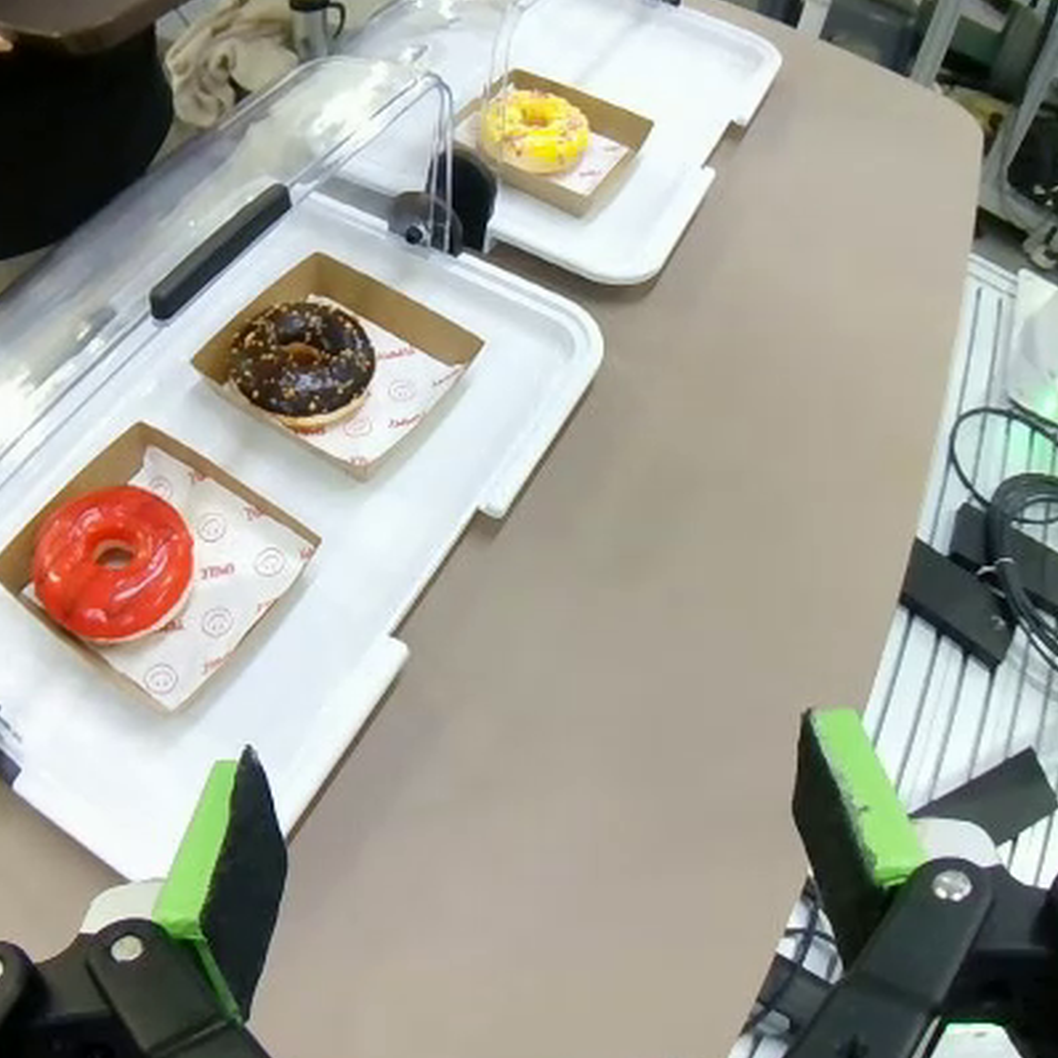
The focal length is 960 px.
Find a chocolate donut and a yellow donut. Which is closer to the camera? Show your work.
Chocolate donut: pixel (304, 360), depth ≈ 59.7 cm
Yellow donut: pixel (535, 128), depth ≈ 75.7 cm
Compare the depths: 59.7 < 75.7
Answer: chocolate donut
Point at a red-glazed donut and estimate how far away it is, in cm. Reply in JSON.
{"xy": [115, 551], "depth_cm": 50.9}
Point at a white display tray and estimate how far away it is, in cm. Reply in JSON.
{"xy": [115, 766], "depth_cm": 46.2}
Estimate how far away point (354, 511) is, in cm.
56.4
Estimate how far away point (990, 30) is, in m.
2.53
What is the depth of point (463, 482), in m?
0.58
